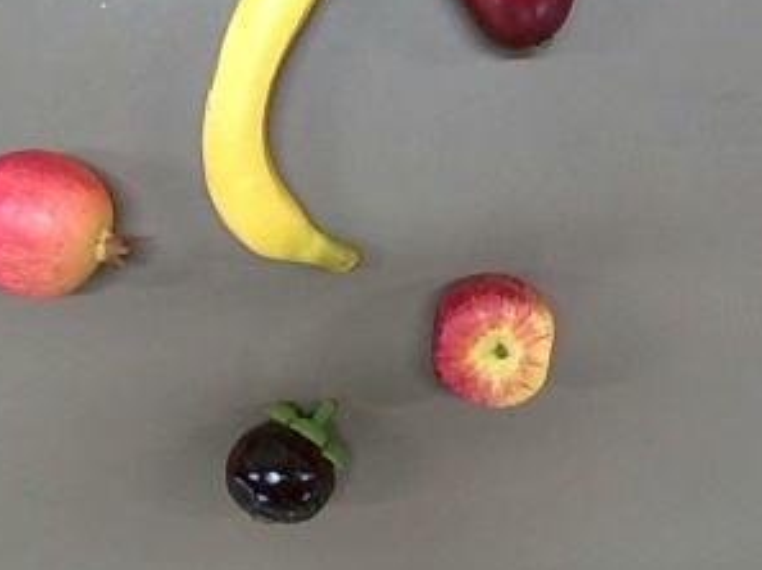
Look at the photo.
1. Swinging the camera right or left: which one points it more at the apple near (x=496, y=324)?
right
2. If this photo were flipped upside down, would the banana near (x=252, y=201) appear above the apple near (x=496, y=324)?
no
3. To tow the banana near (x=252, y=201) further from the centre of the photo, which side of it should the rope be tied to, left or right?
left
4. If a cursor that belongs on the apple near (x=496, y=324) sat on the banana near (x=252, y=201) instead, which way would it be off, right or left?
left
